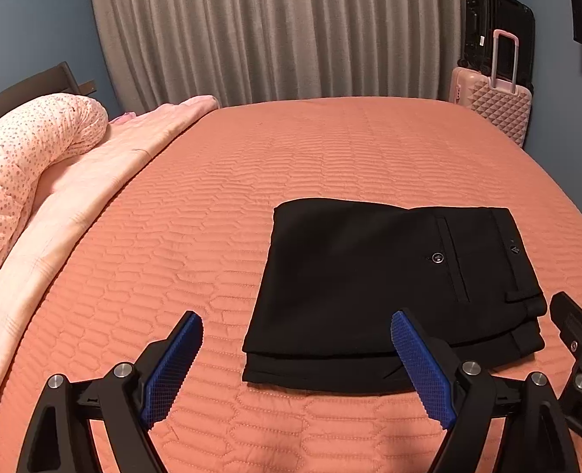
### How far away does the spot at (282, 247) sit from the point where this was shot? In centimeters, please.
Depth: 27.2 cm.

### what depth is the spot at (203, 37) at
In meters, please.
Around 1.226 m.

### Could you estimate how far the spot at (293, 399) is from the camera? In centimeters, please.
About 21.2 cm.

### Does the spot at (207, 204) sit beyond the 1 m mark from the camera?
No

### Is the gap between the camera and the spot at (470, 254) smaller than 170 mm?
No

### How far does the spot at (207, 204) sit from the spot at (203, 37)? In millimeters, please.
My estimate is 1416 mm.

